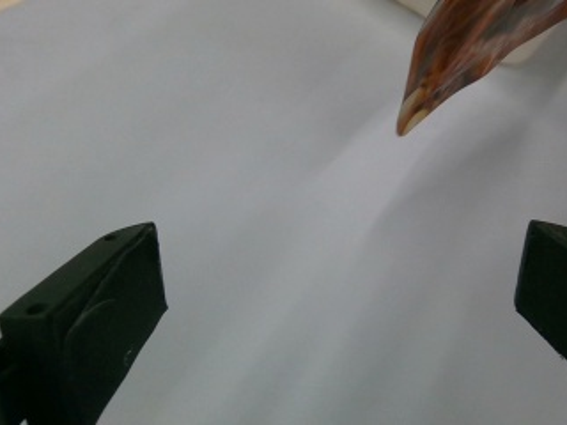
checking depth order, pixel x=66, y=165 or pixel x=535, y=239 nearer the camera?
Answer:
pixel x=535, y=239
pixel x=284, y=92 vs pixel x=470, y=390, which is further away
Answer:
pixel x=284, y=92
I wonder if pixel x=520, y=59 is further away from the camera than pixel x=431, y=294.
Answer:
yes
How far back from the lens is pixel x=2, y=144? (Unit: mm) Write numbers in words.
Answer:
two hundred forty-eight millimetres
In the actual world, pixel x=66, y=165 is how far from pixel x=431, y=294? (Unit: mm) Write numbers in words.
Answer:
two hundred thirty-eight millimetres
